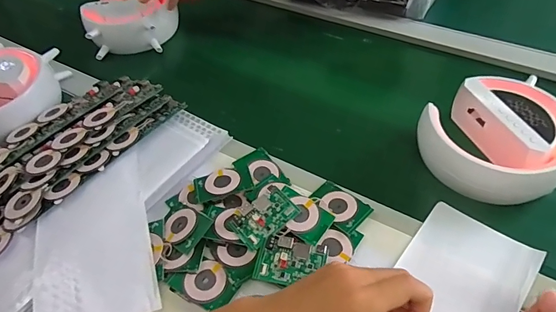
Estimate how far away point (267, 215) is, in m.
0.383
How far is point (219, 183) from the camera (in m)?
0.421
